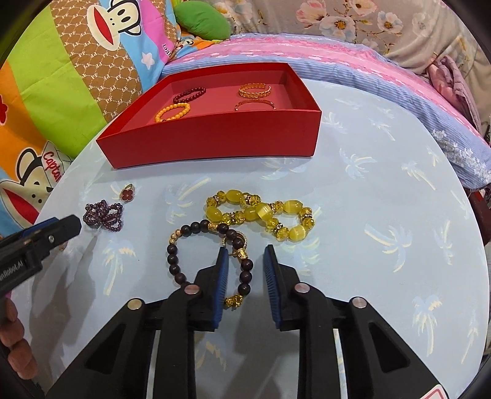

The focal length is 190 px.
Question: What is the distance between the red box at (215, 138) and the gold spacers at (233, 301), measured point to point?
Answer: Looks like 13.4 cm.

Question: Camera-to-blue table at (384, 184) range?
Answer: Estimated at 15.1 cm.

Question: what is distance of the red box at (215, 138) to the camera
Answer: Its depth is about 16.3 cm.

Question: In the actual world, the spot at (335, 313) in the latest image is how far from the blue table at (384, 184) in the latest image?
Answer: 14.7 cm

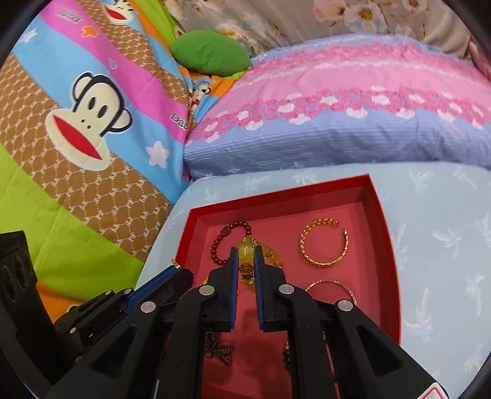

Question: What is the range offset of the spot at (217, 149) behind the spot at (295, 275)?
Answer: Close to 18.2 cm.

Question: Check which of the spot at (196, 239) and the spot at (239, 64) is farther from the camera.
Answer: The spot at (239, 64) lies farther out.

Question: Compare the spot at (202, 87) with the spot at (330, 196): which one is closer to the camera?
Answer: The spot at (330, 196) is closest.

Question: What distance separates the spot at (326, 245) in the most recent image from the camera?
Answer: The depth is 19.9 cm.

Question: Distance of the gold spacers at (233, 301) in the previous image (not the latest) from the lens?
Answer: 10.7 cm.

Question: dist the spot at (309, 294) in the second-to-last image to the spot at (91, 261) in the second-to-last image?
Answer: Close to 18.2 cm.

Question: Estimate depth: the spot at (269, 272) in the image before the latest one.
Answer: Maybe 10.1 cm.

